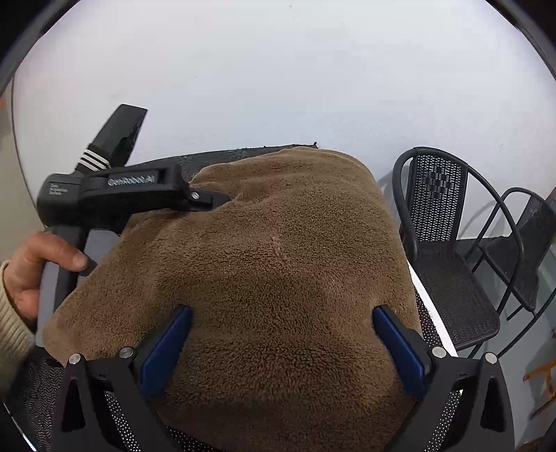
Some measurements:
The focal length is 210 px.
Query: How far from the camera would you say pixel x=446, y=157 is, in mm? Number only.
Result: 470
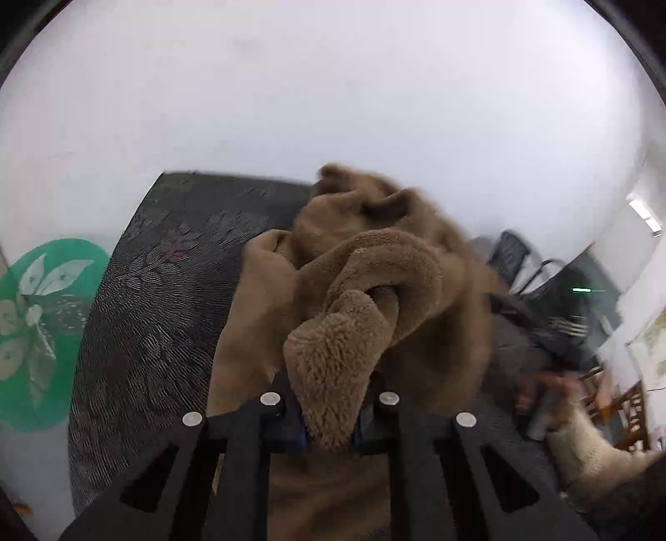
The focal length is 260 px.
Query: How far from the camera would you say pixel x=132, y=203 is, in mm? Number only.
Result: 613
